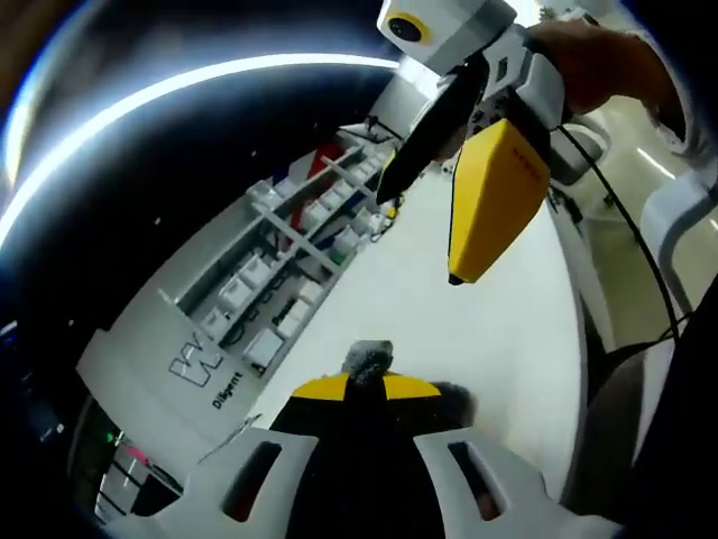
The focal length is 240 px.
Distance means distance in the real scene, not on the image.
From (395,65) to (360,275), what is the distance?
5348mm

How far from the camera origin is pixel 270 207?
270.6 centimetres

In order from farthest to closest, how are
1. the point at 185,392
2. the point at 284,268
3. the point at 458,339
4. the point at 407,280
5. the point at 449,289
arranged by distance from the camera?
the point at 284,268, the point at 185,392, the point at 407,280, the point at 449,289, the point at 458,339

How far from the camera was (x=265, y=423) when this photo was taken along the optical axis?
20.31 inches

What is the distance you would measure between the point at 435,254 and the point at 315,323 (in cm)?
77.3

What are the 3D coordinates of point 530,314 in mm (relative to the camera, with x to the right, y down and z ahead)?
(121, 33, 141)

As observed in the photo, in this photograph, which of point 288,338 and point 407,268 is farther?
point 288,338

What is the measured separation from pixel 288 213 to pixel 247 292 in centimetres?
153.5

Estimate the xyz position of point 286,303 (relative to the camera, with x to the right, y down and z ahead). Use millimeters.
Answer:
(-974, 443, 2918)

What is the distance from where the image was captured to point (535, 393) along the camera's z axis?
0.10 meters

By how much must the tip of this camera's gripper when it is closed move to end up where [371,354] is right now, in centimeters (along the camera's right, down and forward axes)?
(0.7, -0.7, -0.9)

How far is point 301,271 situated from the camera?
321.0 centimetres

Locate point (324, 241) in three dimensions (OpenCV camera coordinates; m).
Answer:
(-0.581, -0.402, 3.568)

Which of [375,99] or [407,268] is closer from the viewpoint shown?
[407,268]

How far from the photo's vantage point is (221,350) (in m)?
1.77

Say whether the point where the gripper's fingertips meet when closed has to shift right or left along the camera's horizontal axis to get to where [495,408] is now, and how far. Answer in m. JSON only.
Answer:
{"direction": "right", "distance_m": 0.085}

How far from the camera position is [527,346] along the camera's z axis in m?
0.12

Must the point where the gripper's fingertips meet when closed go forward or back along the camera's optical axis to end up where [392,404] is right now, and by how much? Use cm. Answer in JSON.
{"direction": "back", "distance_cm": 4.6}

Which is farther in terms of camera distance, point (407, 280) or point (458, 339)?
point (407, 280)

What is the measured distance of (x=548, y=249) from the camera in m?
0.16

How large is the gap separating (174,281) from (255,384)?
1607 mm

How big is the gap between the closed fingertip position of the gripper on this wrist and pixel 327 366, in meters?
0.38

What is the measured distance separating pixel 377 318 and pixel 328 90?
4220 millimetres

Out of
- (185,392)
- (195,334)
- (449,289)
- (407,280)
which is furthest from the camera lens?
(195,334)

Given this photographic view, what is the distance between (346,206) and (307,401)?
12.785 ft

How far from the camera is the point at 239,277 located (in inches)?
85.09

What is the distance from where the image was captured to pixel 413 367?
226 millimetres
